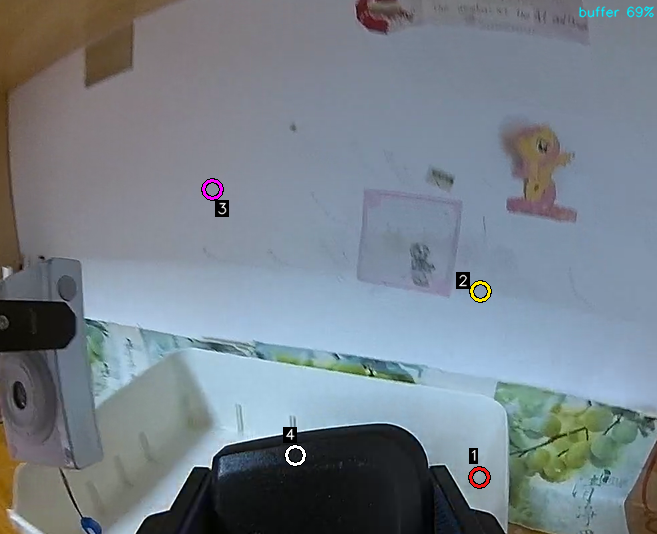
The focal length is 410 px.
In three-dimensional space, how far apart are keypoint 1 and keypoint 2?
14.7 cm
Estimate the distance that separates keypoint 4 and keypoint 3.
29.4 cm
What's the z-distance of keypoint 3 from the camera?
35.2 cm
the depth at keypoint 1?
28.0 cm
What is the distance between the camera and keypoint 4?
9.9 cm
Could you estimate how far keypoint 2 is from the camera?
28.6 cm
